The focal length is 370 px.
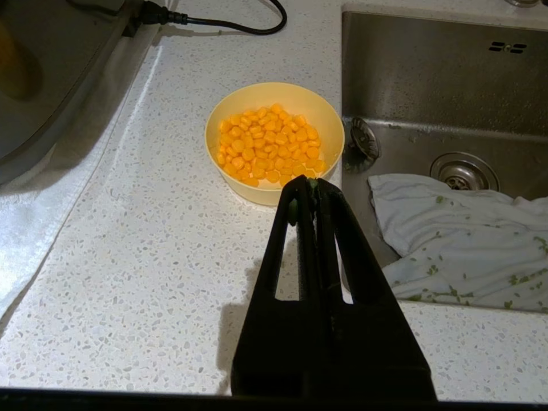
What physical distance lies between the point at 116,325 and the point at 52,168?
180 mm

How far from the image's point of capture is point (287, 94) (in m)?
0.34

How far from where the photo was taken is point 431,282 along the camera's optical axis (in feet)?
1.62

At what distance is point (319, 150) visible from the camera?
339 millimetres

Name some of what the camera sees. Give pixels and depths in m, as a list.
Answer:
- bowl (258, 196): 0.328 m

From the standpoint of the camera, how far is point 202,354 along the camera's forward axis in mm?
299

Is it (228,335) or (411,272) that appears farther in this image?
(411,272)

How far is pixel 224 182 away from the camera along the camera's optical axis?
0.37 metres

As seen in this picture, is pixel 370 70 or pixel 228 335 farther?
pixel 370 70

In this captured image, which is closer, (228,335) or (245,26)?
(228,335)

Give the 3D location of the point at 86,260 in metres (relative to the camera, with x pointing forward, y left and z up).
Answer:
(0.337, 0.170, -0.050)

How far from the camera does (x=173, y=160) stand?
0.39 metres

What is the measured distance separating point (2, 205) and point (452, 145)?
0.64 m

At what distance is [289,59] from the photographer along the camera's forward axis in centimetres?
44.1

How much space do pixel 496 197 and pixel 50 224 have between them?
0.61 meters

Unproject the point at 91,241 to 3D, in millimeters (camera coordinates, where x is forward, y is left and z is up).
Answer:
(345, 170, -33)

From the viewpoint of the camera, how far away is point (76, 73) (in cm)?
32.9

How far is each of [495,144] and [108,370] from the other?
67.1 centimetres
